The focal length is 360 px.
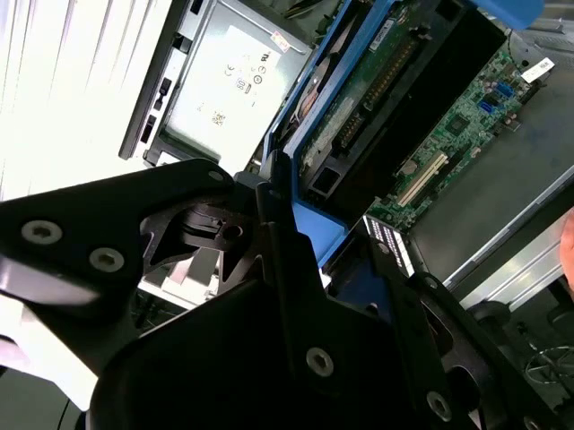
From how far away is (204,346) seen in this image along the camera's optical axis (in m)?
0.066

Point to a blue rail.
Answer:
(309, 229)

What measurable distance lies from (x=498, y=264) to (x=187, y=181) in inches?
13.22

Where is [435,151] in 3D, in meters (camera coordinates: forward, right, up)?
(0.442, 0.187, 0.077)

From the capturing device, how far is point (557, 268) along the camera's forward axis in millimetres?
546

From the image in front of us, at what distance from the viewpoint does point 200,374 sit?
0.201 ft

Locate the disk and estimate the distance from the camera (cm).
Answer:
(235, 85), 28.1 cm

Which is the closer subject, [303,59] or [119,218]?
[119,218]

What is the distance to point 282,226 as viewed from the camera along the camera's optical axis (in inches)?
3.84

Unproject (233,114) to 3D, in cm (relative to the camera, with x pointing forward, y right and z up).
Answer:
(29.3, -4.3, 8.2)

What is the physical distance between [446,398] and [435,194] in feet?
1.430

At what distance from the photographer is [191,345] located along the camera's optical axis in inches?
2.56

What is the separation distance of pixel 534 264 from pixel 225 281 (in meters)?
0.602

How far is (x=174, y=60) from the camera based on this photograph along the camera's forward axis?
0.264 meters

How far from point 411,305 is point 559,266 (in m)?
0.597

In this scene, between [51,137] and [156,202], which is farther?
[51,137]

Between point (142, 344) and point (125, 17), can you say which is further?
point (125, 17)

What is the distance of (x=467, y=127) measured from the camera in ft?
1.395

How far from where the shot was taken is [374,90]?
0.120 m
